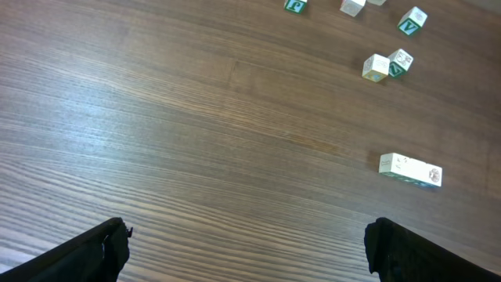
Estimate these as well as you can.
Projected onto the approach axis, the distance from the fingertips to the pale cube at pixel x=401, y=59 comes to 14.5in.
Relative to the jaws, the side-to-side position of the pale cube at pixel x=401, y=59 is 9.8in to the right.
